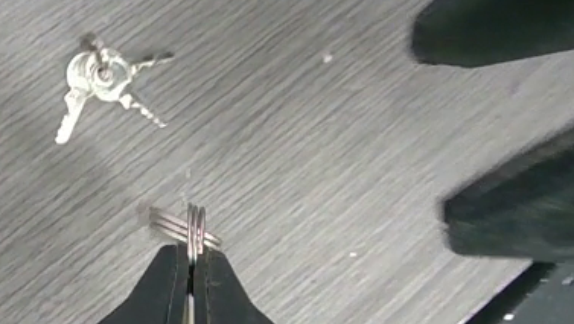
Is the gap between the camera and the surface at (15, 57) smaller than 50 cm? True or false?

True.

What depth does the camera see the surface at (408, 314) at?

28 cm.

In terms of distance to the camera, which is greater: the surface at (195, 84) or the surface at (551, 184)?

The surface at (195, 84).

Looking at this photo, is the surface at (344, 5) or the surface at (516, 248) farther from where the picture was taken?

The surface at (344, 5).

What's the depth of the surface at (76, 291) in this frame?

22 cm.

Say how far the surface at (76, 291) is from the surface at (344, 5).

15 cm.

How far would I have to move to get from the surface at (516, 248) to the surface at (408, 314) in a straight line?

17 cm.

